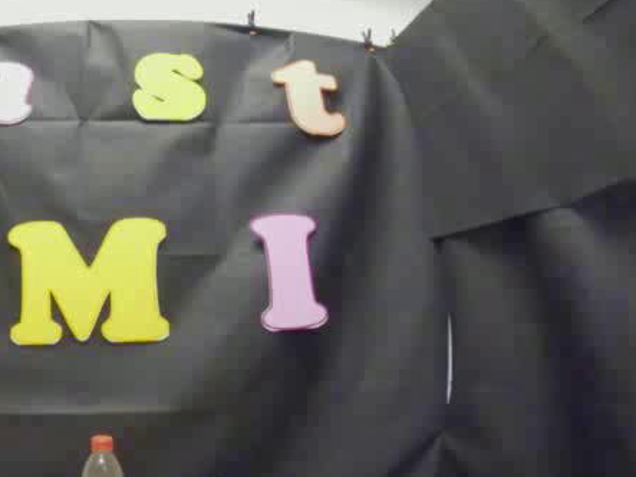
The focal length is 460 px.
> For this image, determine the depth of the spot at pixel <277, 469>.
approximately 38.6 inches
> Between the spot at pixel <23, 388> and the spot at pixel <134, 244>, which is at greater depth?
the spot at pixel <134, 244>
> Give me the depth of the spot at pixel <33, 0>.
approximately 42.2 inches
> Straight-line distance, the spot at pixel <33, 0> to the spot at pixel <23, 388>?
approximately 51.9 inches
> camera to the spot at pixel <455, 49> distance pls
approximately 47.2 inches
